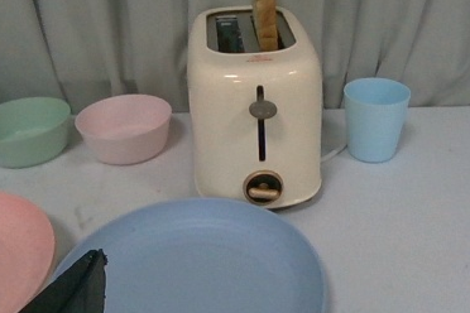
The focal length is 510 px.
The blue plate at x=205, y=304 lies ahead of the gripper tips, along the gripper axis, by 22 cm.
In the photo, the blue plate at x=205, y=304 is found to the left of the gripper.
